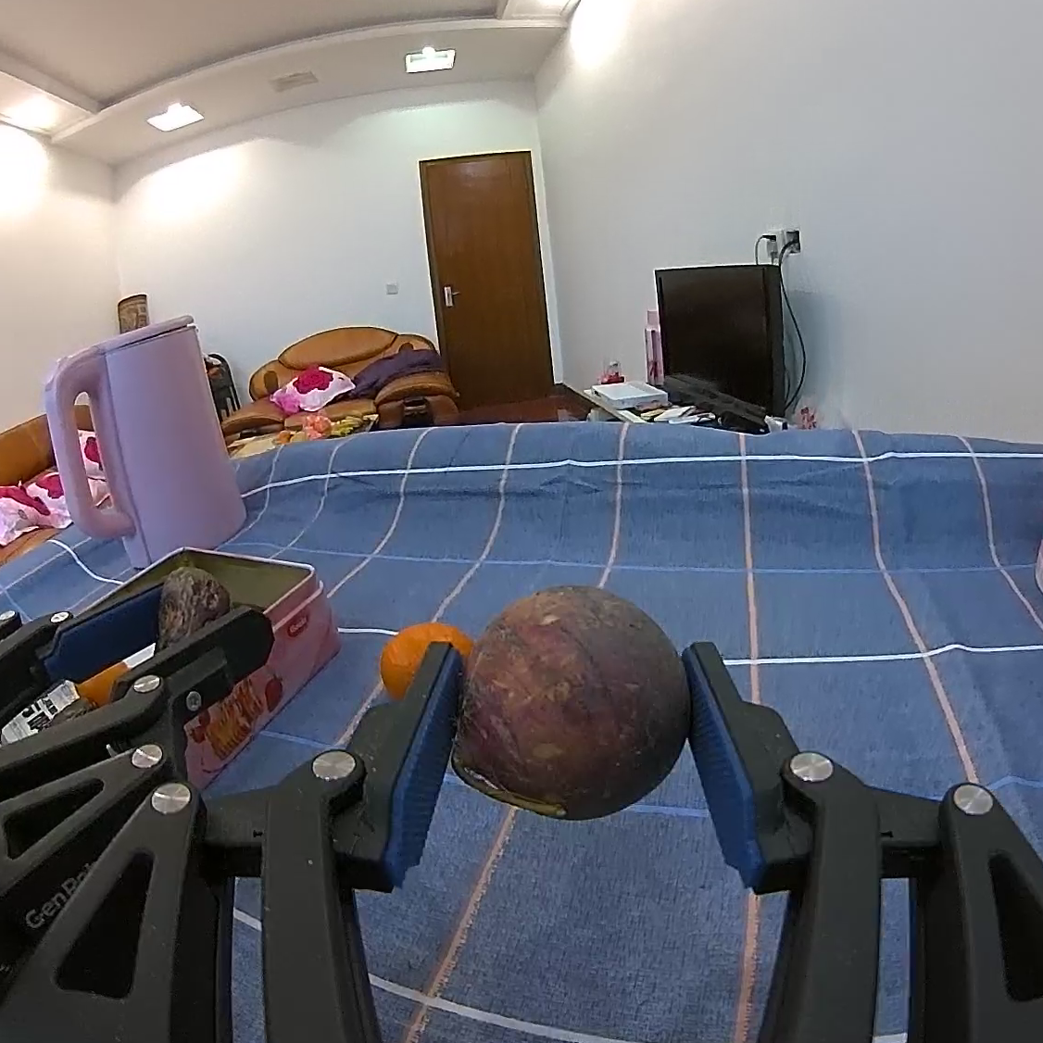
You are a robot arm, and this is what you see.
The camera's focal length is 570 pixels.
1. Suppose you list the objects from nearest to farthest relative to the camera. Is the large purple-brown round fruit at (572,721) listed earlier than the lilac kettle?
Yes
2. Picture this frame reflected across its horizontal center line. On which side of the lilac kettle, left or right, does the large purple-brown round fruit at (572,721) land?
Right
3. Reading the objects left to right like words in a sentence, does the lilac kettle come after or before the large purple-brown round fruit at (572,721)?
Before
